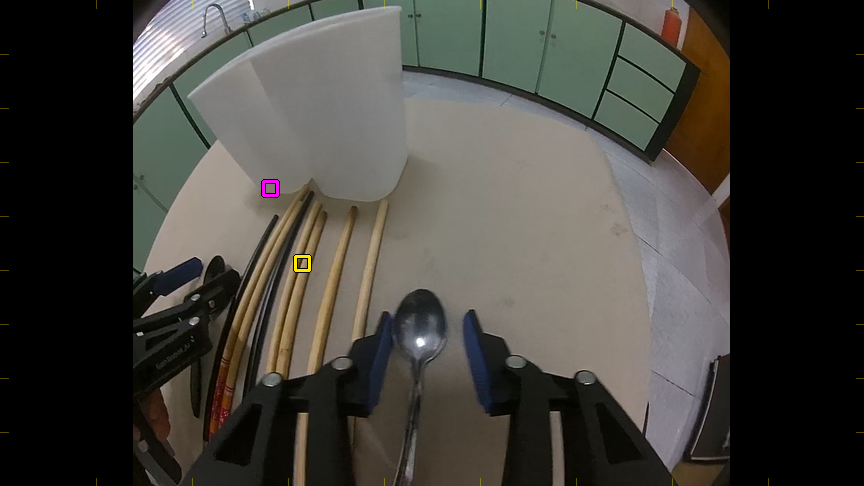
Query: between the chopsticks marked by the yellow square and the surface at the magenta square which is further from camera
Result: The surface at the magenta square.
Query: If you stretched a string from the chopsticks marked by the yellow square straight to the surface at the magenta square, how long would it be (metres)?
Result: Approximately 0.085 meters.
